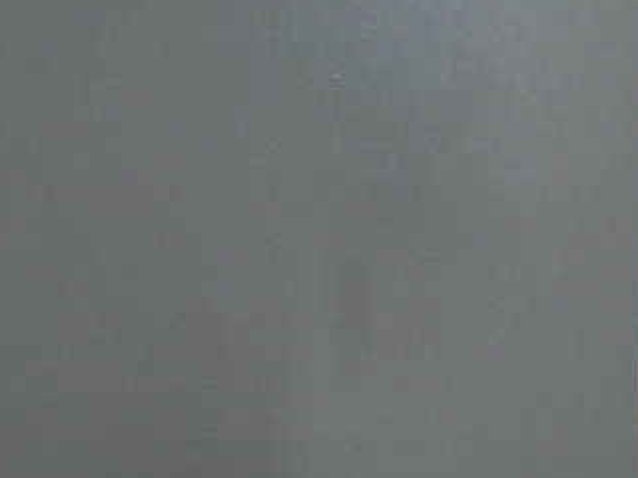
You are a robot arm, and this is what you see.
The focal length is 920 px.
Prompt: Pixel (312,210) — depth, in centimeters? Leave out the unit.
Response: 28.6

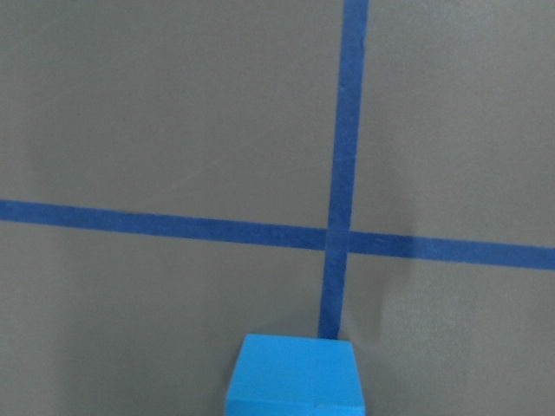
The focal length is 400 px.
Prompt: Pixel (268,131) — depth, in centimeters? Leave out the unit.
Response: 17.5

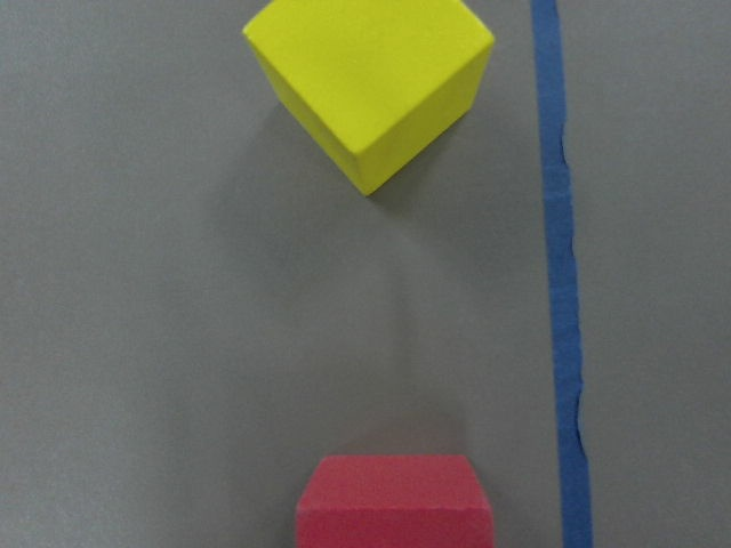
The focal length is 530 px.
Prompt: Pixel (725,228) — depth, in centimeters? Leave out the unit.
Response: 18.7

